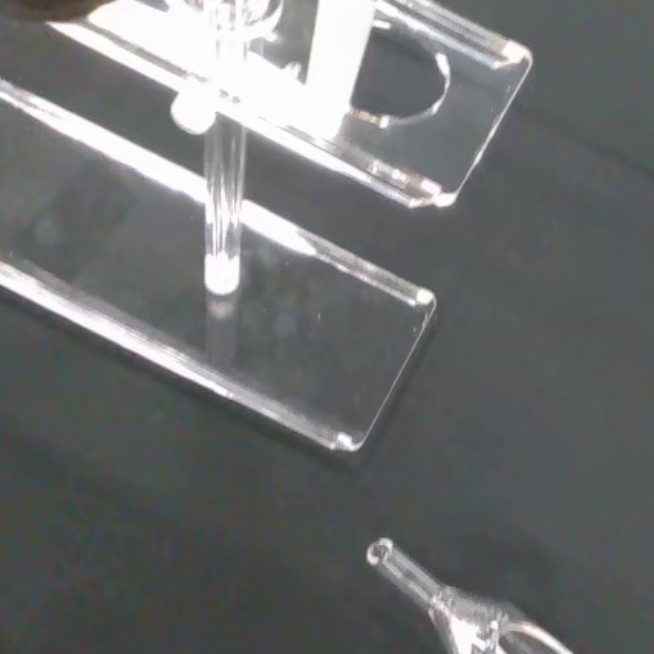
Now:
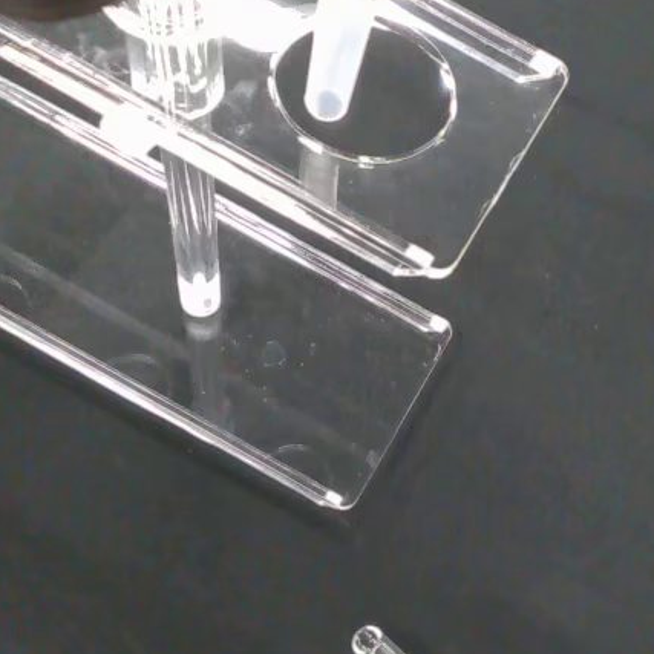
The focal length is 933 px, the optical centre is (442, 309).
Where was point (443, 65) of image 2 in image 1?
[436, 53]
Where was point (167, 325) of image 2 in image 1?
[189, 302]
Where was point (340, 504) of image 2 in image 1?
[348, 447]
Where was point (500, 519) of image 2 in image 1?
[484, 456]
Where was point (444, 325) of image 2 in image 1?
[429, 297]
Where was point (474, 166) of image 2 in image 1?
[465, 125]
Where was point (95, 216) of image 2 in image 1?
[124, 213]
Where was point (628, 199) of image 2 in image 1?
[580, 193]
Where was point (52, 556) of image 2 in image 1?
[105, 493]
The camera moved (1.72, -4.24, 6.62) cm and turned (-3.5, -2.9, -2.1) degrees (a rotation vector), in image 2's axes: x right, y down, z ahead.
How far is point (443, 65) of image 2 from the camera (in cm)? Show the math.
In image 1: (436, 53)
Lens distortion: small
Without the rotation = (436, 53) rotated by (3.5, 2.9, 2.1) degrees = (494, -9)
Shift in y = -9 - 65 = -74 px
Pixels from centre = -9 - 309 = -318 px
Depth = (focal length × move down - pixels from centre × move ahead) / shift = (933 × (-4.24) - (-318) × 6.62) / (-74) = (-3955.92 - (-2105.16)) / (-74) = -1850.76 / (-74) = 25.0 cm
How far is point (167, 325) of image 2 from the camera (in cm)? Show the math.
In image 1: (189, 302)
Lens distortion: small
Without the rotation = (189, 302) rotated by (3.5, 2.9, 2.1) degrees = (240, 237)
Shift in y = 237 - 325 = -88 px
Pixels from centre = 237 - 309 = -72 px
Depth = (focal length × move down - pixels from centre × move ahead) / shift = (933 × (-4.24) - (-72) × 6.62) / (-88) = (-3955.92 - (-476.64)) / (-88) = -3479.28 / (-88) = 39.5 cm
